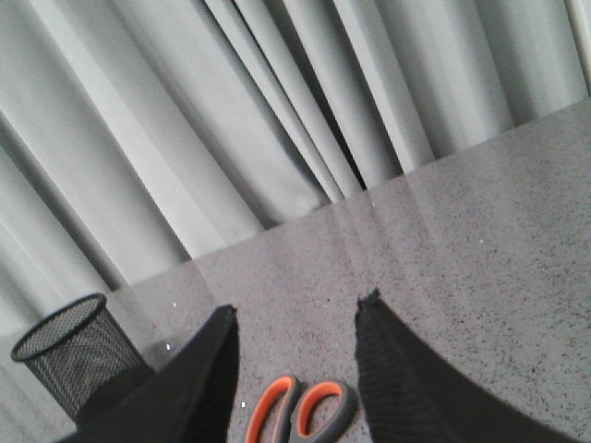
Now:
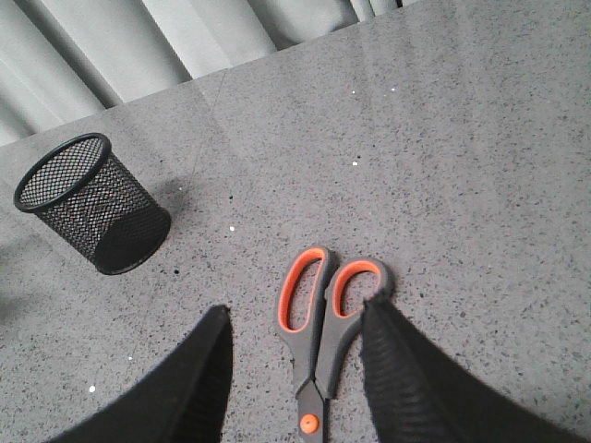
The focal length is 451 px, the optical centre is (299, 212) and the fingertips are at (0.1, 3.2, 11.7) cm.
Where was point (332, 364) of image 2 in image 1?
out of view
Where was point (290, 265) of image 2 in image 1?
[259, 397]
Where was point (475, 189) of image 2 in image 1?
[425, 313]
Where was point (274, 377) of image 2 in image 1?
out of view
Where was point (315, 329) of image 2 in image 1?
out of view
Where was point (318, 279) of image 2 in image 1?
[284, 404]
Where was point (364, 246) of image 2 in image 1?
[330, 374]
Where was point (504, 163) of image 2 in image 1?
[448, 290]
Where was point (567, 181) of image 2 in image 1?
[501, 297]
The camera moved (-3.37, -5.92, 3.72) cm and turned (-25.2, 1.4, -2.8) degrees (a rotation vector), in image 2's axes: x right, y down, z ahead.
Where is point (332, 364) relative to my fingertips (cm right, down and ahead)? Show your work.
In image 1: out of view, so can't triangulate
Estimated depth ≈ 26.5 cm
Right of the camera = (x - centre x) * depth / focal length = (332 - 299) * 26.5 / 451 = 1.9 cm
Down from the camera = (y - centre y) * depth / focal length = (364 - 212) * 26.5 / 451 = 8.9 cm
Offset = (right, down, depth) - fingertips = (1.9, 8.9, 26.5) - (0.1, 3.2, 11.7) = (1.8, 5.7, 14.8) cm
Would the fingertips close on that exact spot? no
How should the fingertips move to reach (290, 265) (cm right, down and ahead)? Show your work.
In image 1: (259, 397)
Lens distortion: small
Corrected for the turn = (259, 397) rotated by (25.2, -1.4, 2.8) degrees = (247, 187)
Disparity in y = 187 - 265 = -78 px
Pixels from centre = 187 - 212 = -25 px
Depth = (focal length * move down - pixels from centre * move ahead) / disparity = (451 * (-5.92) - (-25) * 3.72) / (-78) = (-2669.92 - (-93)) / (-78) = -2576.92 / (-78) = 33.0 cm
Right of the camera = (x - centre x) * depth / focal length = (290 - 299) * 33.0 / 451 = -0.7 cm
Down from the camera = (y - centre y) * depth / focal length = (265 - 212) * 33.0 / 451 = 3.9 cm
Offset = (right, down, depth) - fingertips = (-0.7, 3.9, 33.0) - (0.1, 3.2, 11.7) = (-0.8, 0.7, 21.3) cm
Would the fingertips close on that exact spot? no
